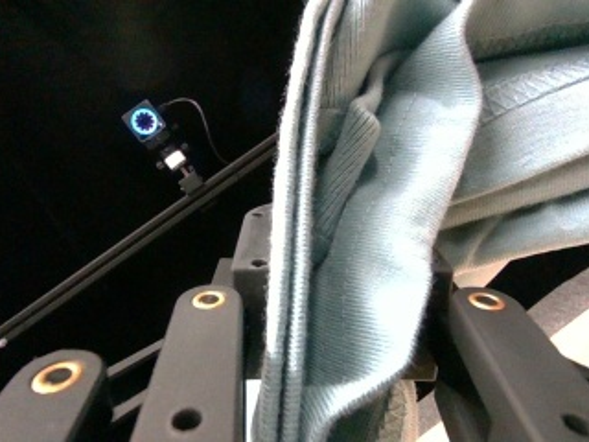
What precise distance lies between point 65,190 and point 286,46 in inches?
23.31

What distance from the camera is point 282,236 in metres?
0.067

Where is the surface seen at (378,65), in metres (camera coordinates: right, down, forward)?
(0.016, -0.031, 0.079)

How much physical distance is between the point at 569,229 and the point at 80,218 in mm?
969

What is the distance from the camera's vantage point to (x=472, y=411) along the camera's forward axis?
0.222ft

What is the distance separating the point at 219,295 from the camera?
0.245 ft

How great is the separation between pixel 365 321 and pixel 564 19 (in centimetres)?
7.5

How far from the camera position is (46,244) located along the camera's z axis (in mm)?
886

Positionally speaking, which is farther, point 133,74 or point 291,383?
point 133,74

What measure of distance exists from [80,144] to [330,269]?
94.3 cm

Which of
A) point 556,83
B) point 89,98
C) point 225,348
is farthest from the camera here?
point 89,98

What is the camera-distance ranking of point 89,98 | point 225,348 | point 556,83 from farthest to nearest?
point 89,98 → point 556,83 → point 225,348

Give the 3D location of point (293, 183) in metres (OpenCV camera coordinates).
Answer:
(0.000, -0.006, 0.068)

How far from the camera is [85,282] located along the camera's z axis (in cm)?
87.2

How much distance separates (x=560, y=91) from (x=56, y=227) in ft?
3.276

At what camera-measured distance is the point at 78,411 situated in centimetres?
5.0

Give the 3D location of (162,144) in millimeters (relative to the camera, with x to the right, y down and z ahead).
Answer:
(-297, -172, 893)

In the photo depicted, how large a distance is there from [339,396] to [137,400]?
0.033 meters

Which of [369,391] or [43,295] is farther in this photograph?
[43,295]

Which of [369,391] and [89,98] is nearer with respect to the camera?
[369,391]

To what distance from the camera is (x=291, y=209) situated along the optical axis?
0.068 m

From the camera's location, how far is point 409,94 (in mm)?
81

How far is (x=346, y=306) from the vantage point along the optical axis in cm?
7.3
